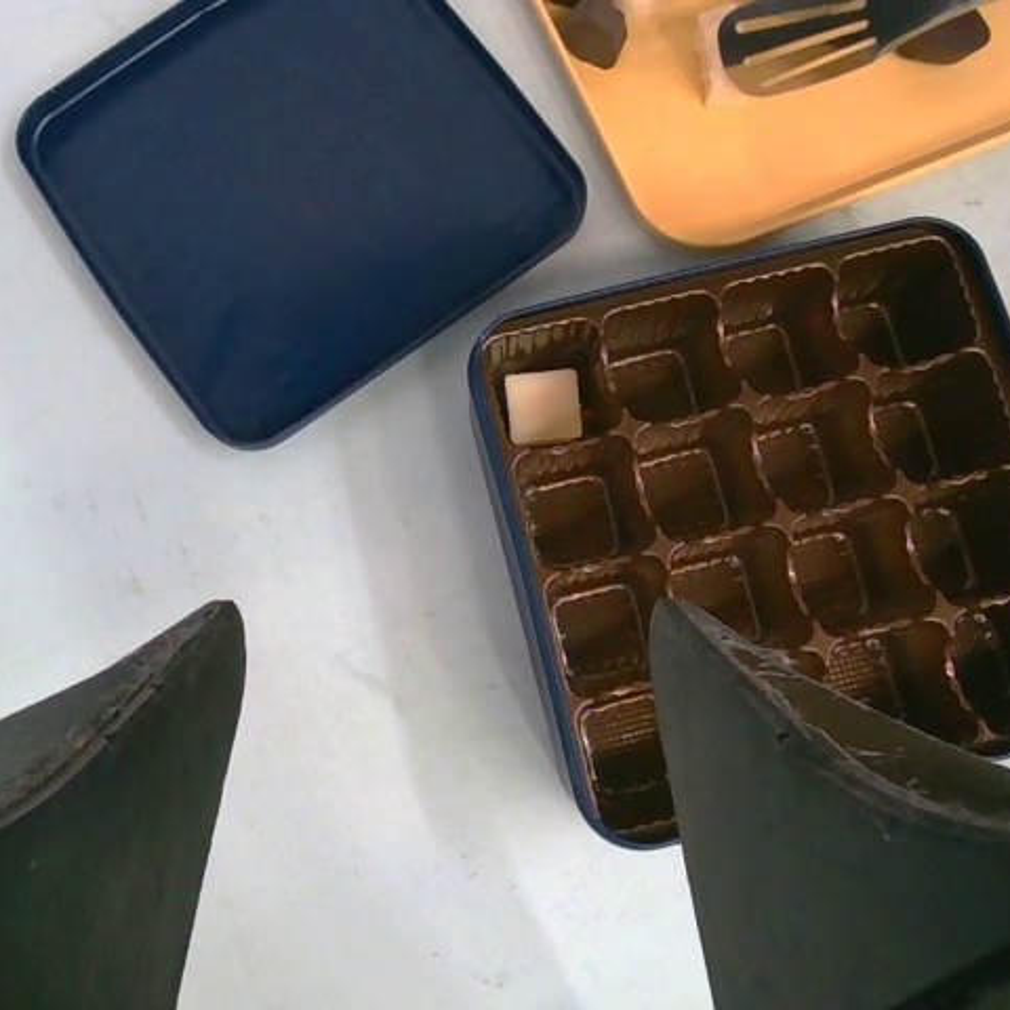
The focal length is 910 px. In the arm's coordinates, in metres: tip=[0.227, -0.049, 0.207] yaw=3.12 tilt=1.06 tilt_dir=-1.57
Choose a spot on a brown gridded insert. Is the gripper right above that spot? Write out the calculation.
Brown gridded insert: pixel (802, 482)
Going straight down, the gripper lands at: (472, 647)
Offset right in the picture ≈ 0.125 m
Offset up in the picture ≈ 0.061 m
Picture right, in the arm's axes = (cos(yaw), sin(yaw)) = (cos(3.12), sin(3.12)) = (-1.000, 0.022)
Picture up, in the arm's axes = (-sin(yaw), cos(yaw)) = (-0.022, -1.000)
Move = offset right × picture right + offset up × picture up = 0.125 × (-1.000, 0.022) + 0.061 × (-0.022, -1.000) = (-0.126, -0.058) m
Goal = tip + move = (0.227, -0.049) + (-0.126, -0.058) = (0.101, -0.107) m
Length of the move = √((-0.126)² + (-0.058)²) = 0.139 m
Lined up (within 0.02 m)? 0.139 ≥ 0.02, so no
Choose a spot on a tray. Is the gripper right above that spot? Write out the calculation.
Tray: pixel (745, 167)
Going straight down, the gripper lands at: (472, 647)
Offset right in the picture ≈ 0.116 m
Offset up in the picture ≈ 0.199 m
Picture right, in the arm's axes = (cos(yaw), sin(yaw)) = (cos(3.12), sin(3.12)) = (-1.000, 0.022)
Picture up, in the arm's axes = (-sin(yaw), cos(yaw)) = (-0.022, -1.000)
Move = offset right × picture right + offset up × picture up = 0.116 × (-1.000, 0.022) + 0.199 × (-0.022, -1.000) = (-0.120, -0.196) m
Goal = tip + move = (0.227, -0.049) + (-0.120, -0.196) = (0.107, -0.245) m
Length of the move = √((-0.120)² + (-0.196)²) = 0.230 m
Lined up (within 0.02 m)? 0.230 ≥ 0.02, so no
